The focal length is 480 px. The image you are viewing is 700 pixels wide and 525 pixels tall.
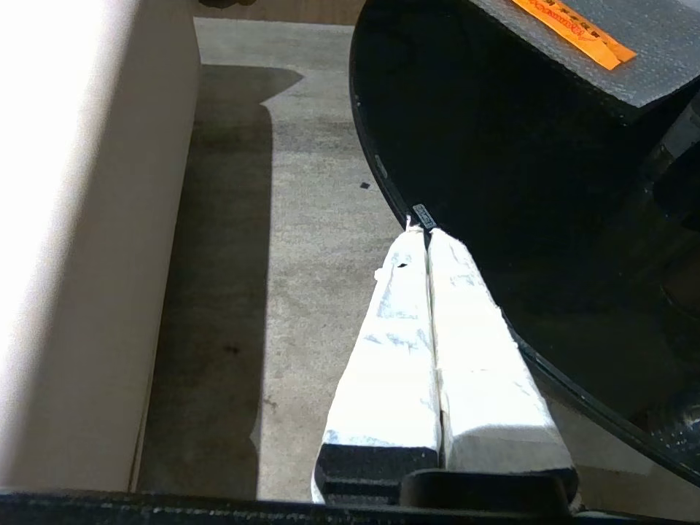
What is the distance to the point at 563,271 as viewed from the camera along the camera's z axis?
14.24 inches

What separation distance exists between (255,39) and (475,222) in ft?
3.374

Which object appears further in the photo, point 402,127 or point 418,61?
point 418,61

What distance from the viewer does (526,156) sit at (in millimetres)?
432

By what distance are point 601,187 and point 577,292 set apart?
0.410ft

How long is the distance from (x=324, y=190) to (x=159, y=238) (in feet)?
1.357

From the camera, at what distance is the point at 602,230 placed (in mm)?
388

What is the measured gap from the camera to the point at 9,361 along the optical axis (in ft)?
1.032

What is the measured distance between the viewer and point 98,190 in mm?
421

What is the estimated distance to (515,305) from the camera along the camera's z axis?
1.114 feet

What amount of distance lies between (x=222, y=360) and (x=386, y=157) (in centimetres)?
47.5

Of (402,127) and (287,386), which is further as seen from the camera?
(287,386)

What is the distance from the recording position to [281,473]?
667 mm

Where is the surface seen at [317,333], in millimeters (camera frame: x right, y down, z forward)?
(-52, 118, 783)

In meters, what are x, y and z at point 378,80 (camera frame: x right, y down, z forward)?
(0.030, -0.183, 0.476)

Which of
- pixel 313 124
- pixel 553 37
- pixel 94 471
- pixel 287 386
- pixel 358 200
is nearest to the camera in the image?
pixel 94 471

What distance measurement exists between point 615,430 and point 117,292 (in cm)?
43.5

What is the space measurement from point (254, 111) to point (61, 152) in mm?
706

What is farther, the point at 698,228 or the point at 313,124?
the point at 313,124

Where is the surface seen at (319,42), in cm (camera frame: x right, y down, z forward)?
(-7.7, -55.7, 120.8)

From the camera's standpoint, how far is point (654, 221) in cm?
39.9

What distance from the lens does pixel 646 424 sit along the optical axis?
296 mm

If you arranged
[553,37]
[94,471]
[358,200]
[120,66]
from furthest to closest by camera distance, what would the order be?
[358,200] → [553,37] → [120,66] → [94,471]
